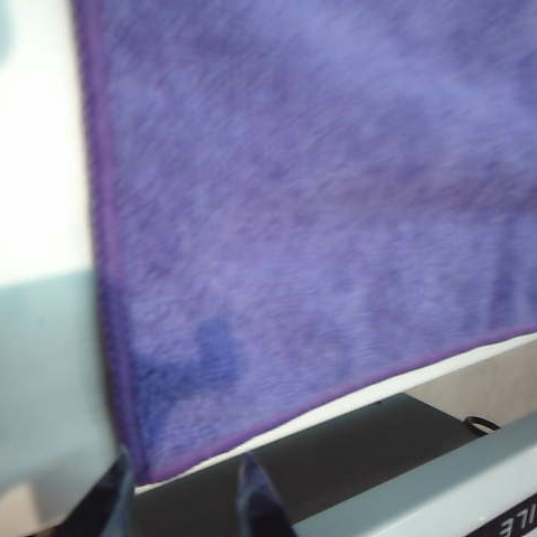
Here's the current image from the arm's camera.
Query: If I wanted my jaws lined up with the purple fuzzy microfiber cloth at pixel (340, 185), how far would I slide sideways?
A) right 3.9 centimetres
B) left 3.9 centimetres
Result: A)
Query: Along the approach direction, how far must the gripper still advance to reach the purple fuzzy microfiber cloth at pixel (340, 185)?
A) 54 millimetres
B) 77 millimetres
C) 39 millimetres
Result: B)
